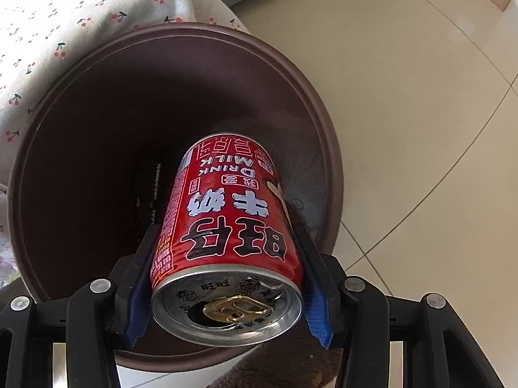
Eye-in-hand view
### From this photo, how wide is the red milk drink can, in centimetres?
5

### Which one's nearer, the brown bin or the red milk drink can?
red milk drink can

